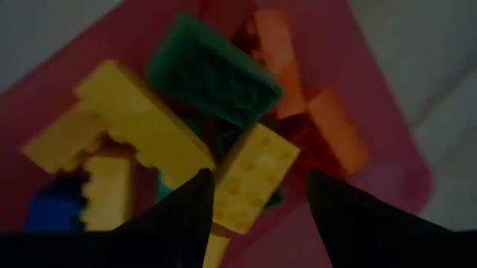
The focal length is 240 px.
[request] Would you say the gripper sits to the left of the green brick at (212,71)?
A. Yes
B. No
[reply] B. No
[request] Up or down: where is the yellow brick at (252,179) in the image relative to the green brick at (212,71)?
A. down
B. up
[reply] A. down
